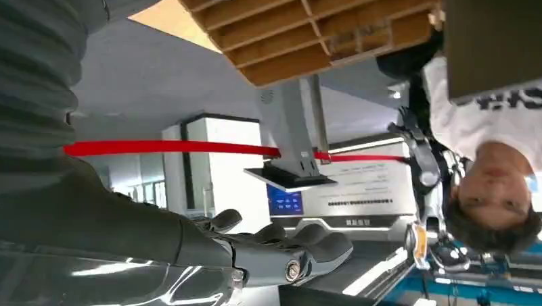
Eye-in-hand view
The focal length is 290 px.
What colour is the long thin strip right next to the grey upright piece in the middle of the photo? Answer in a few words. Red
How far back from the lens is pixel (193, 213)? About 3.75 m from the camera.
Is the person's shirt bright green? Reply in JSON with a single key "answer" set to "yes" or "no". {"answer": "no"}
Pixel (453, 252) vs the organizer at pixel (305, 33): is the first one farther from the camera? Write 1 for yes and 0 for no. 1
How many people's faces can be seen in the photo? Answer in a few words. One face
